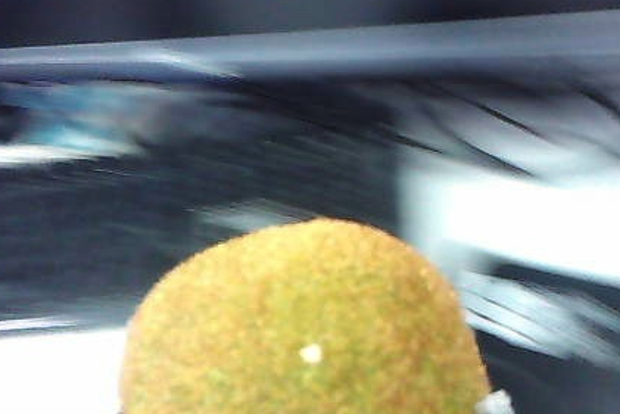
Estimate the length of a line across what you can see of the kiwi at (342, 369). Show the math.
Physical size ≈ 5.2 cm
Opposite edges: (122, 369), (483, 369)
Size in the image = 483 − 122 = 361 px
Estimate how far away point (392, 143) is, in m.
0.46
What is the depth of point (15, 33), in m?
0.43
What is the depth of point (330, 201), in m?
0.43
